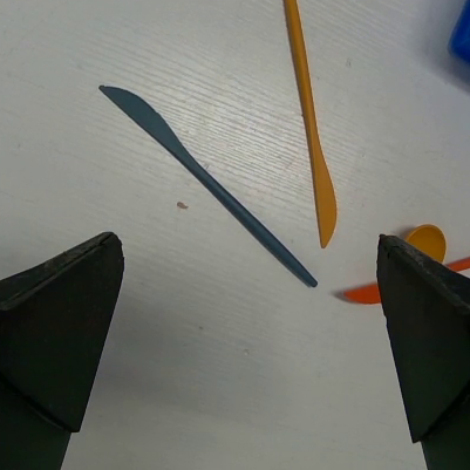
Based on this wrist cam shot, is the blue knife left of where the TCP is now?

yes

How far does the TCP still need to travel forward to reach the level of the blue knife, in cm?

11.2 cm

